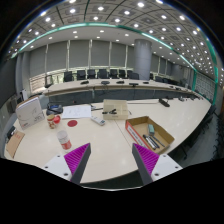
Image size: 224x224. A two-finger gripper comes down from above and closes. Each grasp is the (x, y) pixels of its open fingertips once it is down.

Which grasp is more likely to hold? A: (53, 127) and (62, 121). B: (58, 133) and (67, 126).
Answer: A

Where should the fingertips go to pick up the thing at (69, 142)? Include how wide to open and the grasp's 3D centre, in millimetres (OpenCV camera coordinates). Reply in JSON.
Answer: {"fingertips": [[53, 128], [62, 121]], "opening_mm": 64, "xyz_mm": [-273, 66, 371]}

